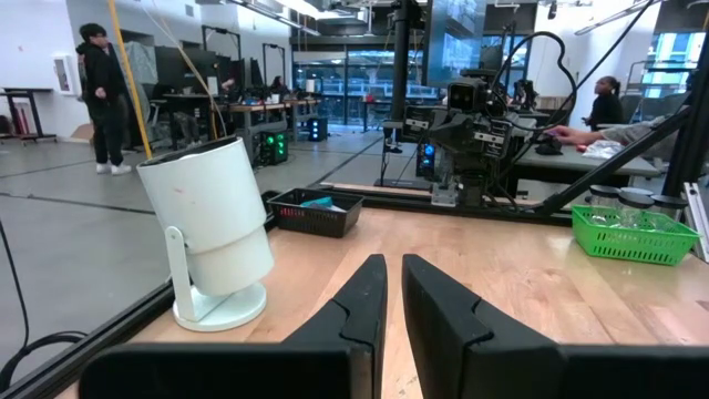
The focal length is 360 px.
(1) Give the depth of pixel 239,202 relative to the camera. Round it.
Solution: approx. 35 centimetres
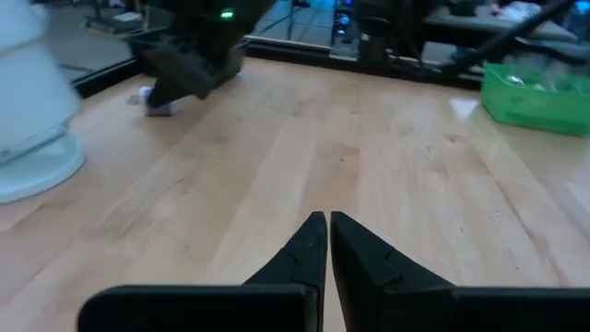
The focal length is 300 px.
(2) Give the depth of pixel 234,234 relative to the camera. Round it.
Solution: approx. 21 centimetres
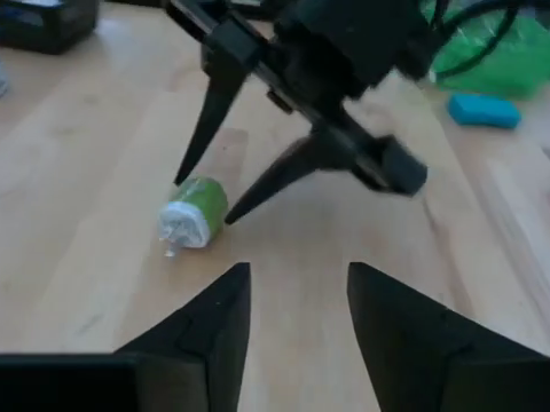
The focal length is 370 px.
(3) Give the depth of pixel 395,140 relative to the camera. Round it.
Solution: approx. 20 centimetres
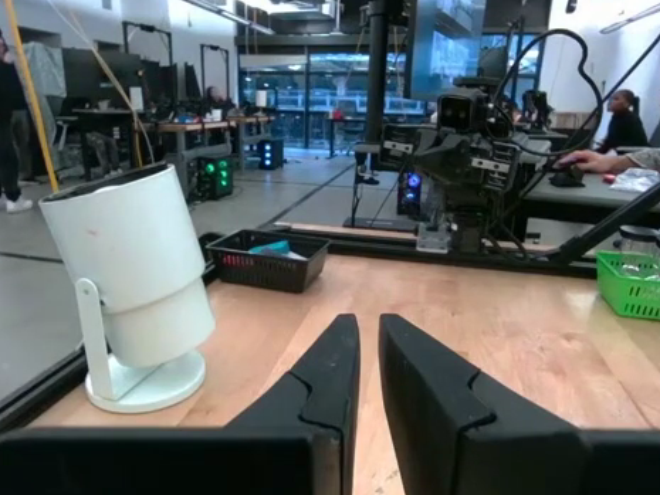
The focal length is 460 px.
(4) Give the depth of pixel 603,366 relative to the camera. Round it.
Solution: approx. 46 centimetres
